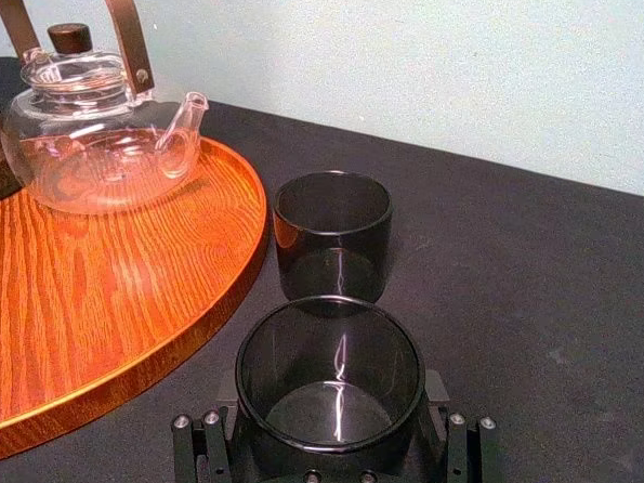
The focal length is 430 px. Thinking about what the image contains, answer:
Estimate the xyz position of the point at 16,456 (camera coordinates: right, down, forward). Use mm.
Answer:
(-131, 93, 177)

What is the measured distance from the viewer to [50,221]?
317mm

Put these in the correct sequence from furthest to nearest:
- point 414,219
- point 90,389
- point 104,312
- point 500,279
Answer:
1. point 414,219
2. point 500,279
3. point 104,312
4. point 90,389

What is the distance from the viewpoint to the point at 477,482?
13.7 centimetres

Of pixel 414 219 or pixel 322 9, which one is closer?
pixel 414 219

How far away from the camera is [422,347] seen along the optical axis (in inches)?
8.73

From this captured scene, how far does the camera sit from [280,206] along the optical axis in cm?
24.1

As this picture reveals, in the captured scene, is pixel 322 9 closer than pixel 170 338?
No

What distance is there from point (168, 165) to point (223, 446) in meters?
0.225

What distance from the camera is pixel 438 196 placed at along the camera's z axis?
1.128ft

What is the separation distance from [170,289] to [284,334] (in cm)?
10.5

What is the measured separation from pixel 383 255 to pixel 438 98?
0.221m

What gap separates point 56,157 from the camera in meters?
0.289

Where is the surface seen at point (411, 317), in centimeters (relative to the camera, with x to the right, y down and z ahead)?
(5.0, 4.3, 23.9)

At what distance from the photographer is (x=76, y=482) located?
16.8 cm

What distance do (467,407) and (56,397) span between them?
0.181 meters

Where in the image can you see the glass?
[331,373]

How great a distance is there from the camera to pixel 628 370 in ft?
0.679
